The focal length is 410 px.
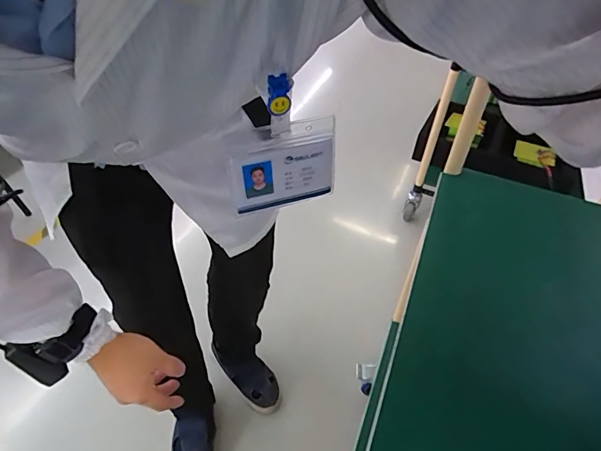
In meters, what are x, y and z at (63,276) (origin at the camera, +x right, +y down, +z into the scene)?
(-0.274, 0.059, 0.478)

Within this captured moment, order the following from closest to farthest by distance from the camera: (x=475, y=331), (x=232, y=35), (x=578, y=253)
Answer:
(x=232, y=35)
(x=475, y=331)
(x=578, y=253)

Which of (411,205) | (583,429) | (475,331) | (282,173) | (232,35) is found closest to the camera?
(232,35)

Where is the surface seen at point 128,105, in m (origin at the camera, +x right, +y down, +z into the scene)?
(-0.121, -0.085, 0.292)

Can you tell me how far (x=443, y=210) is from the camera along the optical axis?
672mm

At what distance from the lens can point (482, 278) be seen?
1.934 feet

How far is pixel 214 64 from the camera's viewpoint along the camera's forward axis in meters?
0.276

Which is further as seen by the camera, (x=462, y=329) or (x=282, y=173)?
(x=462, y=329)

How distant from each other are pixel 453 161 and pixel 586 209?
0.725ft

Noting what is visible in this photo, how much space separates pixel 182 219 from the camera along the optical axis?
29.36 inches

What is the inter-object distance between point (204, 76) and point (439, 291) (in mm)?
427

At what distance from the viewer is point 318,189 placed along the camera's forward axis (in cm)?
38.6

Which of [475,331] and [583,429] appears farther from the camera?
[475,331]

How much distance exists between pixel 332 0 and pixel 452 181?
55.0cm

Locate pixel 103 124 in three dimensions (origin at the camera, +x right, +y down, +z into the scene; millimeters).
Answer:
(-144, -74, 303)

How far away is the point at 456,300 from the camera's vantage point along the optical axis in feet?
1.842

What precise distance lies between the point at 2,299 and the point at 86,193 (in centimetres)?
20.2

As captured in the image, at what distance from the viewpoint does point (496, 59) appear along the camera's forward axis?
22.7 centimetres

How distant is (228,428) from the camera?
1003 mm

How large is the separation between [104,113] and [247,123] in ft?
1.046

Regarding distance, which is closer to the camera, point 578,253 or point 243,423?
point 578,253

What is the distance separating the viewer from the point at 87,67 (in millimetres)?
222

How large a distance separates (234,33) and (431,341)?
0.438 metres
